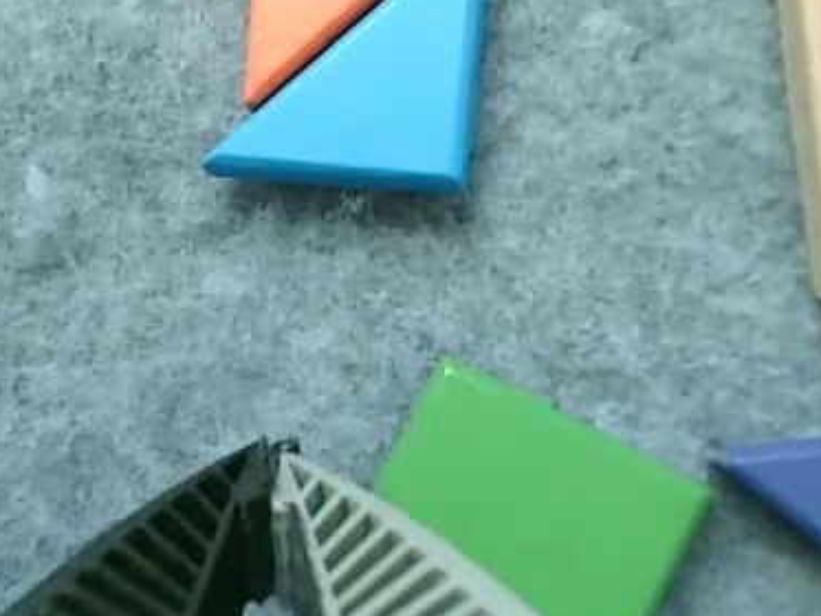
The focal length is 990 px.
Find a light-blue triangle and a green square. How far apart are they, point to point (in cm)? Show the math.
Light-blue triangle: at (379, 115), depth ≈ 12.5 cm
Green square: at (584, 524), depth ≈ 11.8 cm
Offset across the image ≈ 5.5 cm
Depth offset = 12.5 − 11.8 = 0.7 cm
Distance = √(offset across the image² + depth offset²) = √(5.5² + 0.7²) = 5.5 cm
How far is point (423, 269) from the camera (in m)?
0.132
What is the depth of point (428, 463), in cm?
12.2
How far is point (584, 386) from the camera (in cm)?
12.7
